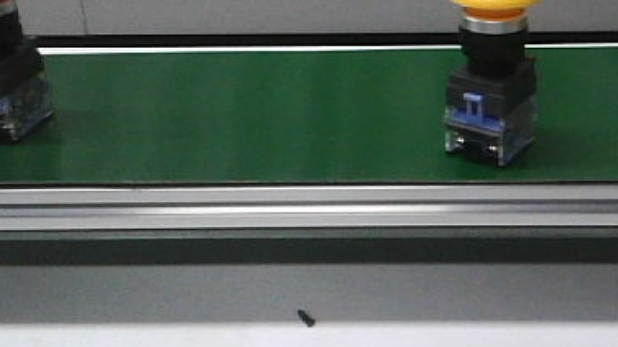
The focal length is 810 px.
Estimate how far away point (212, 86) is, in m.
0.43
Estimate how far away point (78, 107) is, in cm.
41.0
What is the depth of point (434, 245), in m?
0.41
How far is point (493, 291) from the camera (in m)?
0.38
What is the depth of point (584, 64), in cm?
44.4
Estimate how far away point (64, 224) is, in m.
0.35
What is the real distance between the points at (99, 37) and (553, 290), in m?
0.48
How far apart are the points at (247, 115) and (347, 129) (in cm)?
5.2
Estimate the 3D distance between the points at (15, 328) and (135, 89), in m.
0.13
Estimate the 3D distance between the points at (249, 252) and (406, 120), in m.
0.11
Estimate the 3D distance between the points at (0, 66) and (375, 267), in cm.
20.0
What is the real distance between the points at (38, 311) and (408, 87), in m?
0.21
